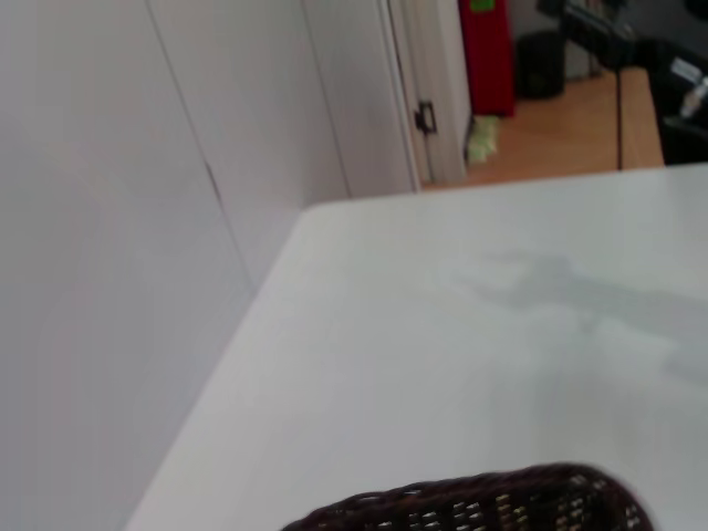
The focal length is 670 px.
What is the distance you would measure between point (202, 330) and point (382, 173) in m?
0.84

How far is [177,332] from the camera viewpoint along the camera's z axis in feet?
2.09

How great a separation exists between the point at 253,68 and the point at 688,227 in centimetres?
54.3

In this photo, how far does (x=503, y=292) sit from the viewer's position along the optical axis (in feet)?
2.30

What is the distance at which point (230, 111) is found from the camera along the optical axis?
78.6 cm

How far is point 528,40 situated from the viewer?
2814 mm

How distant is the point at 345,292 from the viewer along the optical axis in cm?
76.8

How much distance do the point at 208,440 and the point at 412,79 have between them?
6.343 ft

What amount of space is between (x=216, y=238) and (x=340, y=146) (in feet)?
1.68

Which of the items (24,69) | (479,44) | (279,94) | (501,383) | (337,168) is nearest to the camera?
(24,69)

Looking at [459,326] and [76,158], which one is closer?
[76,158]

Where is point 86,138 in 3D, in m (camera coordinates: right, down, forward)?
(-0.205, -0.103, 0.538)

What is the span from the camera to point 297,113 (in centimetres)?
99.4

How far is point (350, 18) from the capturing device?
1.31 metres

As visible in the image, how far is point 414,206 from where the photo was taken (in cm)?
90.9

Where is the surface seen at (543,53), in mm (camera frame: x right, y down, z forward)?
(821, -896, 2831)

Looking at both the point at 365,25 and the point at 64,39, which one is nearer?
the point at 64,39
